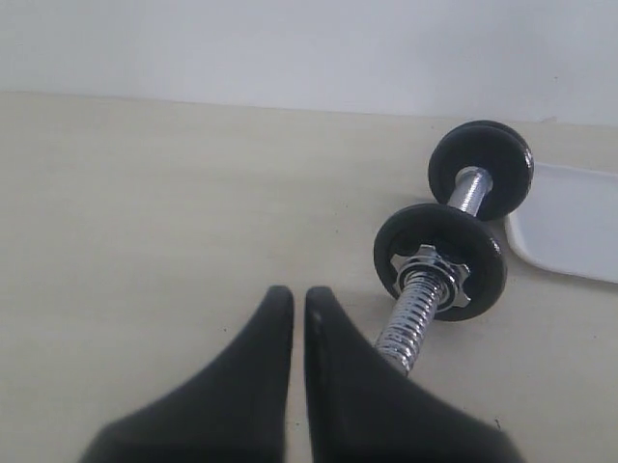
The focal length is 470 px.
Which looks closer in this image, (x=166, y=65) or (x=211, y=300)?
(x=211, y=300)

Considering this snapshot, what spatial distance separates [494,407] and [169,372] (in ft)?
0.676

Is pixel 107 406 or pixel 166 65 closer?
pixel 107 406

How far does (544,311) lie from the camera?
0.372 m

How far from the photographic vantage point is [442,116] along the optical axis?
687 mm

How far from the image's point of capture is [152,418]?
0.208ft

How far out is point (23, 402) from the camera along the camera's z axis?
28.3cm

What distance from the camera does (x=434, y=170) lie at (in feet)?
1.525

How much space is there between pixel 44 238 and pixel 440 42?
0.514 meters

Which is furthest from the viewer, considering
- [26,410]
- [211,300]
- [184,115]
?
[184,115]

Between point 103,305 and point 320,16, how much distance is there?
0.439 meters

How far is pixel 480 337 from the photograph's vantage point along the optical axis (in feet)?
1.133

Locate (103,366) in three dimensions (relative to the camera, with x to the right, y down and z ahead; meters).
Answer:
(-0.130, 0.100, 0.307)

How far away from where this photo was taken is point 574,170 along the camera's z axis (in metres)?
0.565

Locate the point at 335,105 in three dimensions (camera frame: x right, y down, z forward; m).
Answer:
(0.040, -0.150, 0.680)

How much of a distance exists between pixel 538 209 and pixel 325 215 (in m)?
0.219

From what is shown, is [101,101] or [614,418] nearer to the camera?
[614,418]

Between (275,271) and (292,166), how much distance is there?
182 mm

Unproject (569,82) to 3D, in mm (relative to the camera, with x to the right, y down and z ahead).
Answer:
(356, -174, 652)

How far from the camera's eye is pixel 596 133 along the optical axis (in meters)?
0.666

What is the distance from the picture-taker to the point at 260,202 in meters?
0.476

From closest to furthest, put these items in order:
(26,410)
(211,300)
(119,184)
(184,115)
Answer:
(26,410) → (211,300) → (119,184) → (184,115)

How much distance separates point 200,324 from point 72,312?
0.092 meters
